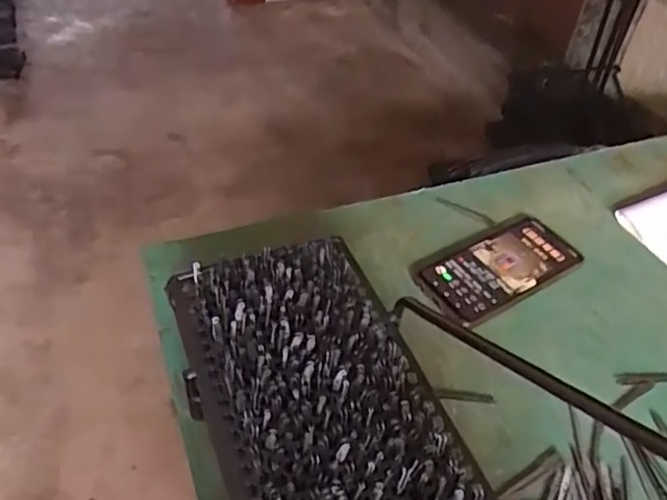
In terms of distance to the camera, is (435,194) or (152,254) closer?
(152,254)

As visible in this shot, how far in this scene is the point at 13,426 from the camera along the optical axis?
3.487 ft

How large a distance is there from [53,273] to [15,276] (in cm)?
10.4

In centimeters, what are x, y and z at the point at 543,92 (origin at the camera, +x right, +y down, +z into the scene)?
(50.0, -37.6, 140.3)

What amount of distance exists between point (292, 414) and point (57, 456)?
0.838 metres

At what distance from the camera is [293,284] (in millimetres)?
430

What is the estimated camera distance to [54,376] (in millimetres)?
1196

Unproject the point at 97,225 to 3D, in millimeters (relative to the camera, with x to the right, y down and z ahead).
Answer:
(-591, -61, 1477)

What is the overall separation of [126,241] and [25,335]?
40.2cm

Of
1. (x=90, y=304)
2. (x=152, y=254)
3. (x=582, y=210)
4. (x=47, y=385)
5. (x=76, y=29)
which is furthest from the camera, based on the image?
(x=76, y=29)

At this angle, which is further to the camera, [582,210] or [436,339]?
[582,210]

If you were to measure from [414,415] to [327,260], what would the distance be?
0.146 m

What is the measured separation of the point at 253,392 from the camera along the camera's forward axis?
1.211 ft

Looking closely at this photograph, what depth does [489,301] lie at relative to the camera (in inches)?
20.94

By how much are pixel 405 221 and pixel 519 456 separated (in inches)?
10.08

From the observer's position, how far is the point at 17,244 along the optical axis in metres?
1.446

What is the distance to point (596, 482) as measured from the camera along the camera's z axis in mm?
418

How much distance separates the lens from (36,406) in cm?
108.5

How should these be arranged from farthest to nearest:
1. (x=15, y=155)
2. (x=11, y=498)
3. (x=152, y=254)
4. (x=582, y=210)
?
(x=15, y=155), (x=11, y=498), (x=582, y=210), (x=152, y=254)

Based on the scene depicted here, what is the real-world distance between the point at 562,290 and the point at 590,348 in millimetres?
60

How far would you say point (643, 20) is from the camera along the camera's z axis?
1.215 m

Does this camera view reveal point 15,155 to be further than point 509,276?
Yes

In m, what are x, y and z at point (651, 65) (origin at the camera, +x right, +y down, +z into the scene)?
(0.664, -0.386, 1.228)
